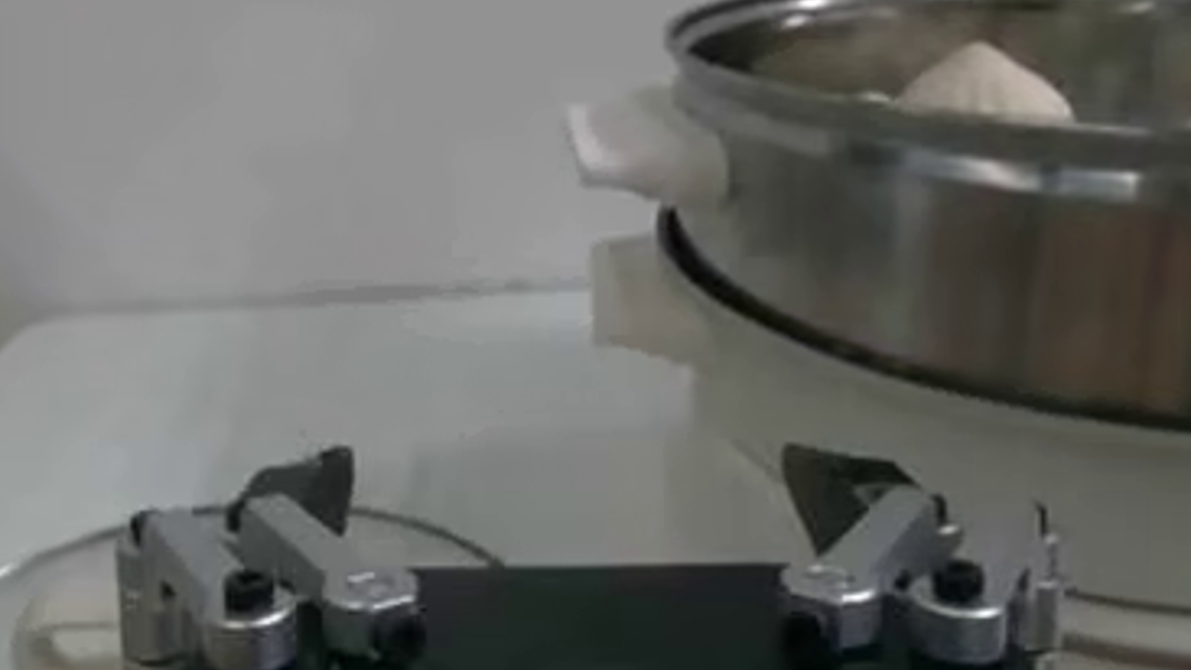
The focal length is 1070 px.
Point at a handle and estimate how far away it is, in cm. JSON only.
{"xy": [645, 147], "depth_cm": 33.5}
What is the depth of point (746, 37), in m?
0.444
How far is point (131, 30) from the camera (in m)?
0.661
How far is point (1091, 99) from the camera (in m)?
0.463
